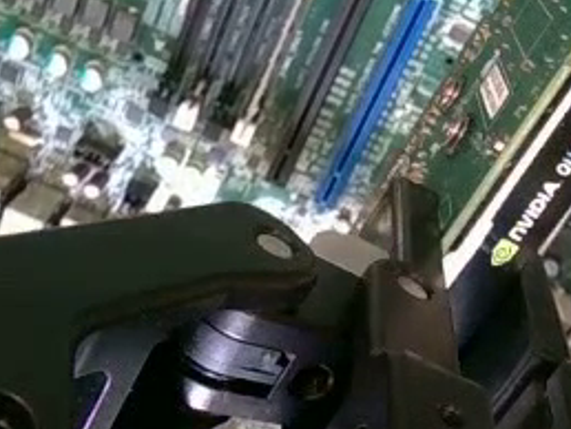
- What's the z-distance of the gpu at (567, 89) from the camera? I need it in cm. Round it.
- 12 centimeters.
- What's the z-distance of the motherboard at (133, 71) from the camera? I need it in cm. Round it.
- 34 centimeters.
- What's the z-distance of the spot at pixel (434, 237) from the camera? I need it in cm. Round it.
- 13 centimeters.
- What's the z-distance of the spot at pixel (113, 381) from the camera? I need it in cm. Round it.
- 10 centimeters.
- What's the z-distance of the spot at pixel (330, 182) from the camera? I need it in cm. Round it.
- 34 centimeters.
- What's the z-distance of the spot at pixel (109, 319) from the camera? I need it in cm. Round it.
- 9 centimeters.
